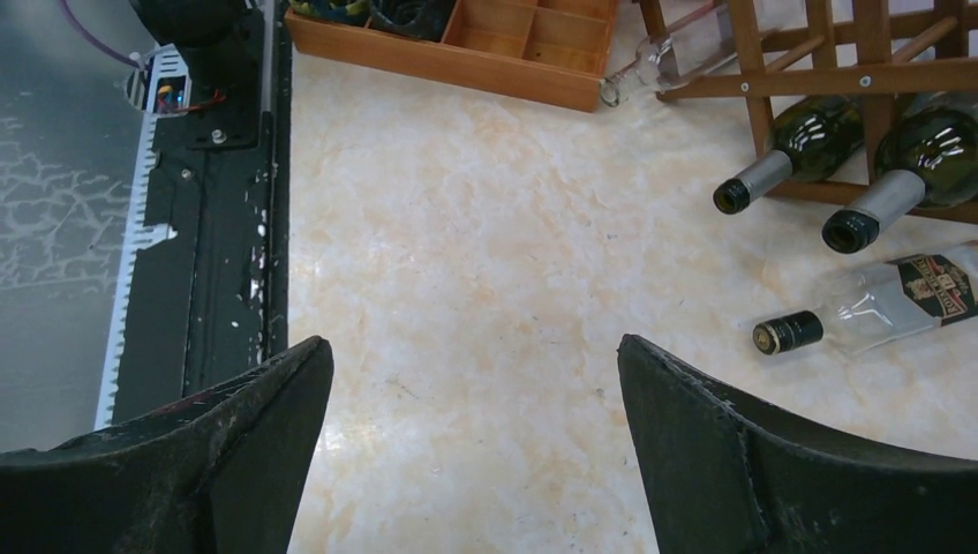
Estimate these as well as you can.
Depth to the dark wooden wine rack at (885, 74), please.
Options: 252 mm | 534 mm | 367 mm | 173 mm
367 mm
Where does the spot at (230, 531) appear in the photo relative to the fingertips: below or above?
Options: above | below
below
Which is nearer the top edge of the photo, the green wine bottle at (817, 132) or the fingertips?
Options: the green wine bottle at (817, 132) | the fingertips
the green wine bottle at (817, 132)
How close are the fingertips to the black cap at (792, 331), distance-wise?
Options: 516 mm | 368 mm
368 mm
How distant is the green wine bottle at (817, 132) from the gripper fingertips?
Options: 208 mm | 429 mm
429 mm
